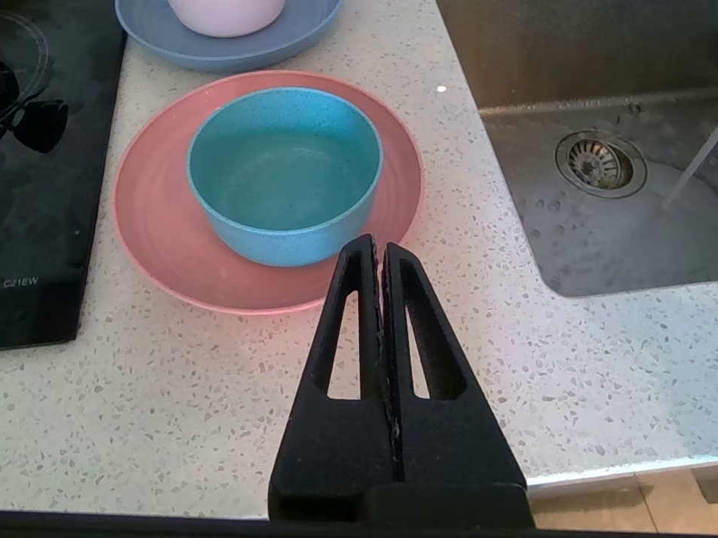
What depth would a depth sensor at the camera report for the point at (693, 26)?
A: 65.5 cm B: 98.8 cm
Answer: A
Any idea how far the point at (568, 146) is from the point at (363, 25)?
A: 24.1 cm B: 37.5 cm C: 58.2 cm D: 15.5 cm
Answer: B
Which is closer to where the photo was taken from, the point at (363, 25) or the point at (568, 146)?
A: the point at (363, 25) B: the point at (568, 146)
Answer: A
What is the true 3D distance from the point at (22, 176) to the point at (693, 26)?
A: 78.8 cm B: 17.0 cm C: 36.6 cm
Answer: A
